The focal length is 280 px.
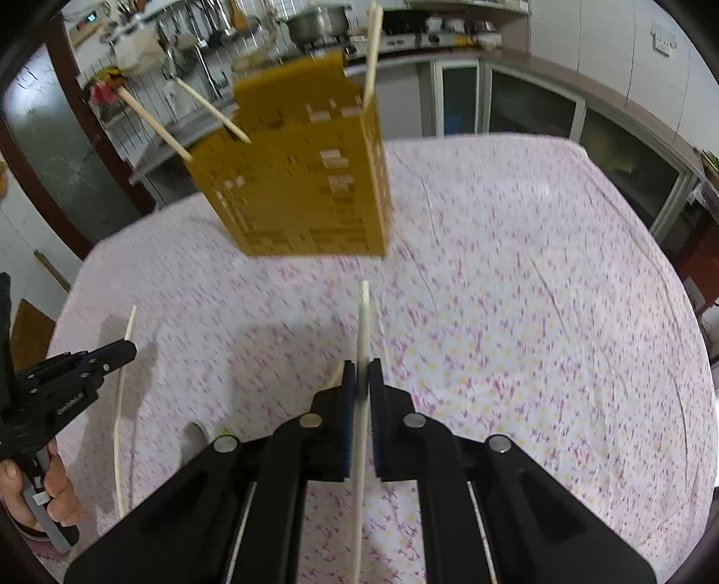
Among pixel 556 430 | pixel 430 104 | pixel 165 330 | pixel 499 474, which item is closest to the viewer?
pixel 499 474

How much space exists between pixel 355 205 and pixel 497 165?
0.734 ft

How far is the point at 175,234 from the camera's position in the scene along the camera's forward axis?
340 mm

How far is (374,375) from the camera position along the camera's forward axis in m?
0.107

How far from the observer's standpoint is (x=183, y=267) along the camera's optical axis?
0.968ft

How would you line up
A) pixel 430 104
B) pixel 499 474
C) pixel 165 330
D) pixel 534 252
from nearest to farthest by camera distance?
pixel 499 474
pixel 534 252
pixel 165 330
pixel 430 104

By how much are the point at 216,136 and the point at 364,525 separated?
33.3cm

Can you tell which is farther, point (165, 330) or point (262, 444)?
point (165, 330)

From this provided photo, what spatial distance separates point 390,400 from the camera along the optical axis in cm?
8.7

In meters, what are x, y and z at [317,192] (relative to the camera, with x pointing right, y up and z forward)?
(-0.032, 0.078, 0.197)

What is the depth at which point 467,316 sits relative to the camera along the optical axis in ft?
0.657

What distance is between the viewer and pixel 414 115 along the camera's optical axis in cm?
107.2

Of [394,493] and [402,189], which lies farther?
[402,189]

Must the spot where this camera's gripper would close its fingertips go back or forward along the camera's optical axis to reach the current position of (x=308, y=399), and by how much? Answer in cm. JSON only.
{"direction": "forward", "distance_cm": 6.0}

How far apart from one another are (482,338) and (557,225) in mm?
163

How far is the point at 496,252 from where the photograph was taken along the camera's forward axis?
22.7cm

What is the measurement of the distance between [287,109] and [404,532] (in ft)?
1.120

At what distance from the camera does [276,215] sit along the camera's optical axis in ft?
0.736

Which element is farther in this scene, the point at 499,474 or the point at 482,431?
the point at 482,431

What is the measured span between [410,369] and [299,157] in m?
0.166

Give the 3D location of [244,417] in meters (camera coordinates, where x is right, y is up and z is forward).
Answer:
(-0.090, -0.095, 0.188)

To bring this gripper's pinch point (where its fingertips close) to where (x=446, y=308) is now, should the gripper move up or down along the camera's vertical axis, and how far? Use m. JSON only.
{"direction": "up", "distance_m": 0.026}

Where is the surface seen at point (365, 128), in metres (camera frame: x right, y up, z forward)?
(0.003, 0.104, 0.150)

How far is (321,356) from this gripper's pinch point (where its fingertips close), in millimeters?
84

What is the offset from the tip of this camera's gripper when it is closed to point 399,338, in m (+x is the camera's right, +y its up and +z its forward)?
(0.028, 0.004, 0.073)

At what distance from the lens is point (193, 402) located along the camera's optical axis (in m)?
0.200

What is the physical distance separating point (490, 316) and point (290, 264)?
18.6cm
